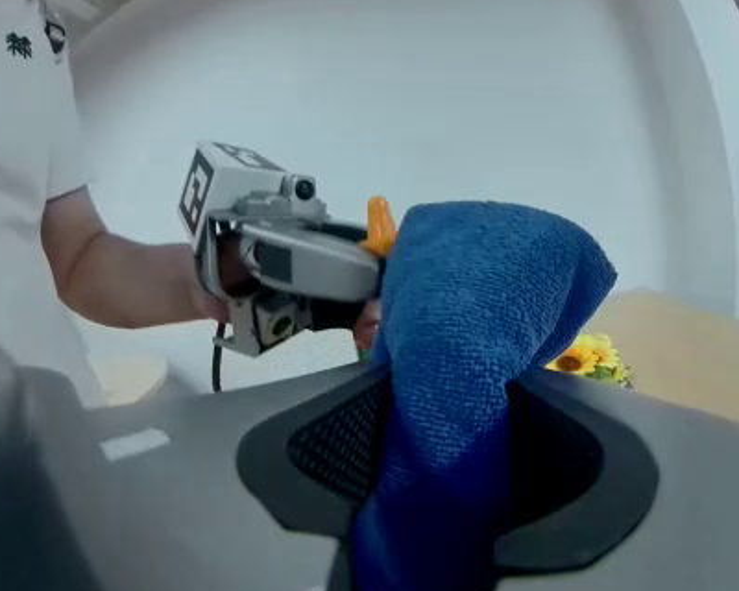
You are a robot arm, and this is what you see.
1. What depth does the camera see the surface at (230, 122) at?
36.0 inches
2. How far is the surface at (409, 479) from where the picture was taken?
3.9 inches
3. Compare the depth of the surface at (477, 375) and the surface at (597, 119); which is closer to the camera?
The surface at (477, 375)
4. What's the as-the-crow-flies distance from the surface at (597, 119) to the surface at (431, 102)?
25.3 inches
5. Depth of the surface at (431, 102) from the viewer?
30.1 inches
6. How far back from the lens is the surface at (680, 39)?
12.7 inches
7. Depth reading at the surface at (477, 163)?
31.1 inches
